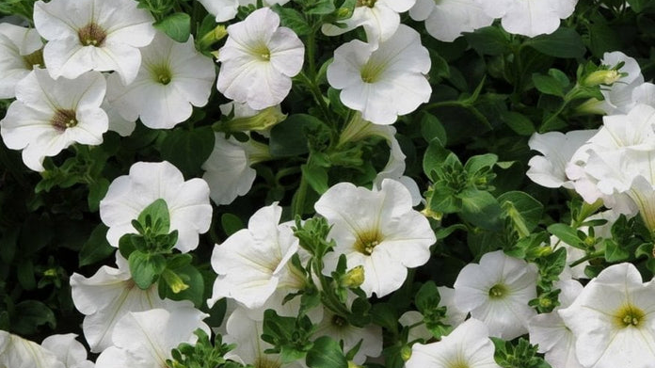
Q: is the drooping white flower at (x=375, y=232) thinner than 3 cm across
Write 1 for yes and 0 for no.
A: 0
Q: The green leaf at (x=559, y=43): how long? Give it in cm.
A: 3.4
